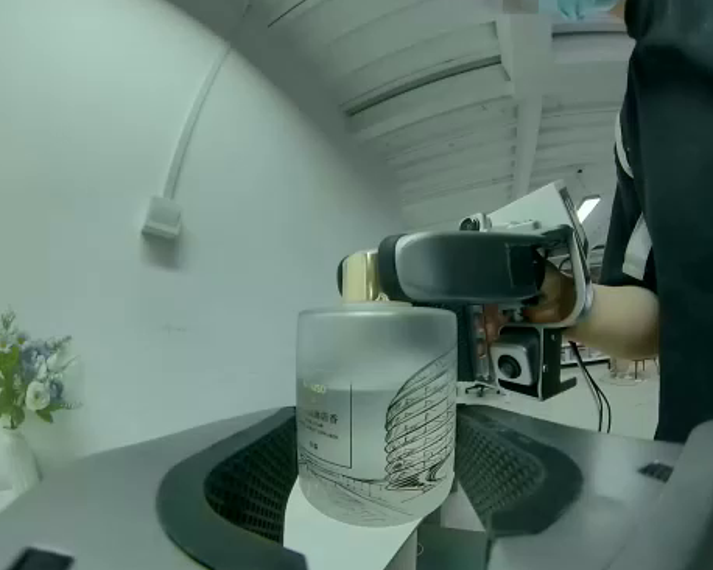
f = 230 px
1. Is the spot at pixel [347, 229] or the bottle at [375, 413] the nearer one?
The bottle at [375, 413]
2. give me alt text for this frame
A frosted container with a line drawing of a building sits between the gripper's dark jaws, with a white wall and flowers to the left.
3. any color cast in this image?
Yes, a slight greenish tint.
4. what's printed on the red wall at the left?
The wall isn't red, it's plain white.
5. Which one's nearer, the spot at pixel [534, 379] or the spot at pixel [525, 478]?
The spot at pixel [525, 478]
